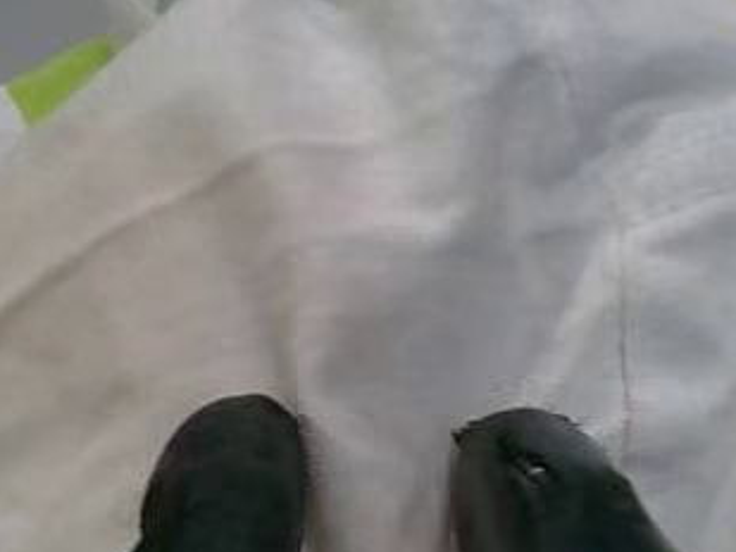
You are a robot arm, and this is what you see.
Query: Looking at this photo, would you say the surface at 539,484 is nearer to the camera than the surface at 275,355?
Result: yes
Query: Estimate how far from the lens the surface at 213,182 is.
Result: roughly 11.4cm
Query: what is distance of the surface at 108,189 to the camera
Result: roughly 12.0cm
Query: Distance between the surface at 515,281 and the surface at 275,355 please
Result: roughly 2.9cm
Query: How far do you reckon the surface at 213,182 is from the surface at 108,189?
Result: roughly 1.5cm
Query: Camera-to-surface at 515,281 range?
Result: roughly 11.2cm
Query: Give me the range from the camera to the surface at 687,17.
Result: roughly 12.8cm
